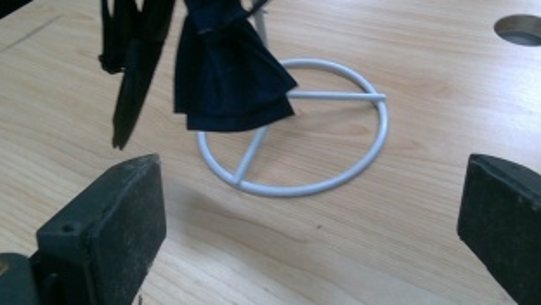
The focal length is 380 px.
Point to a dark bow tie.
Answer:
(229,70)

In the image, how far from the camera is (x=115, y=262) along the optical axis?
0.240 ft

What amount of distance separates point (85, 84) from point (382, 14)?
0.928 feet

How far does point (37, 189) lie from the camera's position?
26.8 centimetres

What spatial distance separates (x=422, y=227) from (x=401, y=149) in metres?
0.058

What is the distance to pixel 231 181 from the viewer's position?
241 millimetres

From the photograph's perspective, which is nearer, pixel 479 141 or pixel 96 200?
pixel 96 200

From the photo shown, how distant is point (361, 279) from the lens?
0.631 feet

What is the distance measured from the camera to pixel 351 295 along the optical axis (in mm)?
188

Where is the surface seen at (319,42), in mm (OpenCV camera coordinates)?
(45, -99, 339)

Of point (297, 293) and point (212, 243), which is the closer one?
point (297, 293)

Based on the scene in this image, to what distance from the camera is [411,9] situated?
1.160ft

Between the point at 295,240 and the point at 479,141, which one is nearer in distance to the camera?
the point at 295,240

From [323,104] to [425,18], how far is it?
147 mm

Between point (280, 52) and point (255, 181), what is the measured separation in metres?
0.142

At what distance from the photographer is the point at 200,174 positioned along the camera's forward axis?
0.256 meters

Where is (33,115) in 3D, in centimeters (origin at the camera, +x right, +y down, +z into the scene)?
(-20.2, -3.2, 32.6)

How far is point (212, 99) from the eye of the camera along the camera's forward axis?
0.181m
